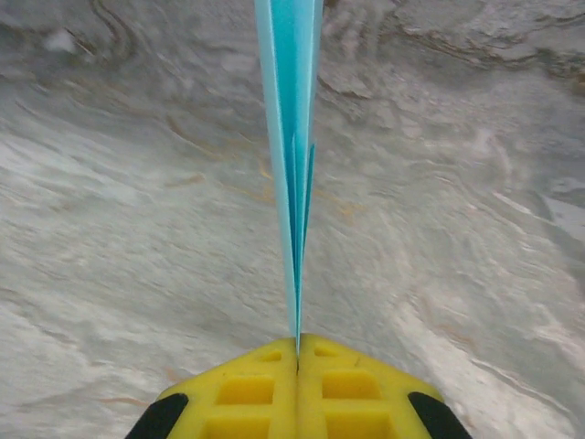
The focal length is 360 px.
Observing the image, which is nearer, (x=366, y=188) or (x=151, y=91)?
(x=366, y=188)

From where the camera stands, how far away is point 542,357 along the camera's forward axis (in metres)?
0.19

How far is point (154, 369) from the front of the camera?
200 millimetres

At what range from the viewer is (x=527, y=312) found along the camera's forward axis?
0.20 m

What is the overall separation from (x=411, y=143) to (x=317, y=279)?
106 mm

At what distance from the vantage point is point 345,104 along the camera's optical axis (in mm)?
236

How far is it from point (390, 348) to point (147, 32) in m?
0.27

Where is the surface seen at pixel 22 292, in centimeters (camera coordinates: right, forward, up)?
(-16.4, 21.4, -4.4)

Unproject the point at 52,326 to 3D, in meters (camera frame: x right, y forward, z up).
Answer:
(-0.142, 0.208, -0.063)

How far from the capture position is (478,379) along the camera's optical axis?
7.58 inches

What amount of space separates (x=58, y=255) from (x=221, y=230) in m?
0.10

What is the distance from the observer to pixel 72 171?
23.2 centimetres

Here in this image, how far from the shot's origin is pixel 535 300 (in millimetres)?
201

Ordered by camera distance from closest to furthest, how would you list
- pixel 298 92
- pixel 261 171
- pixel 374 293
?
pixel 298 92 → pixel 374 293 → pixel 261 171

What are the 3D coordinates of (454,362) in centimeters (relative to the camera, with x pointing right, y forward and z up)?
(8.9, 19.5, -7.9)

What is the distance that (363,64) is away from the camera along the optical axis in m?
0.24

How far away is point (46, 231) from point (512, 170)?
0.29 meters

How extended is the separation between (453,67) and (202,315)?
229 mm

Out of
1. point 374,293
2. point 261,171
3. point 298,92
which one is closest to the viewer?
point 298,92

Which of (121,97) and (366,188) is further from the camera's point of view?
(121,97)

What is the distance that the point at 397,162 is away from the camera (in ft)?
0.74

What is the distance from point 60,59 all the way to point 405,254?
0.898 feet
